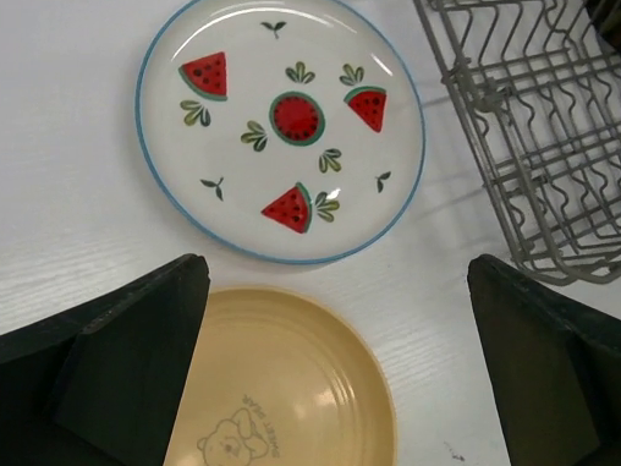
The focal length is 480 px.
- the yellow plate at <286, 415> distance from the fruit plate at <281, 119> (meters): 0.201
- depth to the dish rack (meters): 0.463
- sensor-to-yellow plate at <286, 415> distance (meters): 0.309
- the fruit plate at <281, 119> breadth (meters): 0.205
